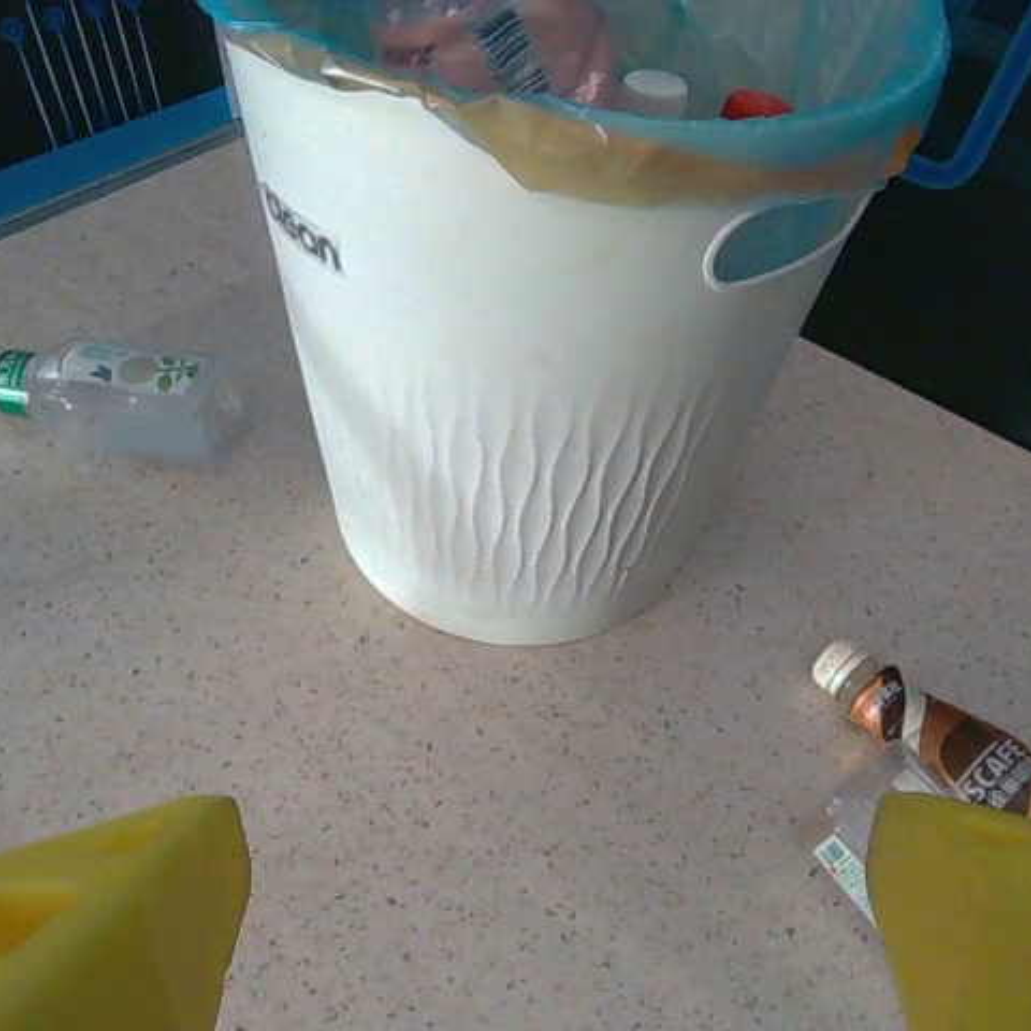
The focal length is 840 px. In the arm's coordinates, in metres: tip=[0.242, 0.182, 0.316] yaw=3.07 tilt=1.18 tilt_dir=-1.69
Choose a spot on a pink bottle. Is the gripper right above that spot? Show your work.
Pink bottle: pixel (482, 44)
Where the gripper would land: below the picture
Error right in the picture ≈ -0.025 m
Error up in the picture ≈ 0.395 m
Picture right, in the arm's axes = (cos(yaw), sin(yaw)) = (cos(3.07), sin(3.07)) = (-0.997, 0.072)
Picture up, in the arm's axes = (-sin(yaw), cos(yaw)) = (-0.072, -0.997)
Move = error right × picture right + error up × picture up = -0.025 × (-0.997, 0.072) + 0.395 × (-0.072, -0.997) = (-0.004, -0.396) m
New position = tip + move = (0.242, 0.182) + (-0.004, -0.396) = (0.238, -0.214) m
Distance to move = √((-0.004)² + (-0.396)²) = 0.396 m
Lined up (within 0.02 m)? 0.396 ≥ 0.02, so no
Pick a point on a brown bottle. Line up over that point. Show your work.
Brown bottle: pixel (993, 772)
Where the gripper would land: below the picture
Error right in the picture ≈ 0.232 m
Error up in the picture ≈ 0.130 m
Picture right, in the arm's axes = (cos(yaw), sin(yaw)) = (cos(3.07), sin(3.07)) = (-0.997, 0.072)
Picture up, in the arm's axes = (-sin(yaw), cos(yaw)) = (-0.072, -0.997)
Move = error right × picture right + error up × picture up = 0.232 × (-0.997, 0.072) + 0.130 × (-0.072, -0.997) = (-0.241, -0.113) m
New position = tip + move = (0.242, 0.182) + (-0.241, -0.113) = (0.001, 0.069) m
Distance to move = √((-0.241)² + (-0.113)²) = 0.266 m
Already lined up (within 0.02 m)? 0.266 ≥ 0.02, so no
